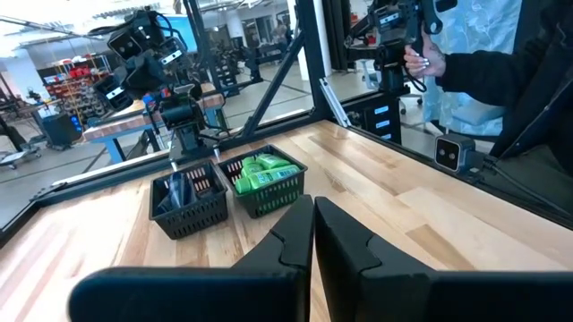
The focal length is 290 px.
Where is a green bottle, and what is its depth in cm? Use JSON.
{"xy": [252, 182], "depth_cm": 42.2}
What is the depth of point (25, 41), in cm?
365.9
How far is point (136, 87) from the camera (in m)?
0.535
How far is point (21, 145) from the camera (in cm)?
412.3
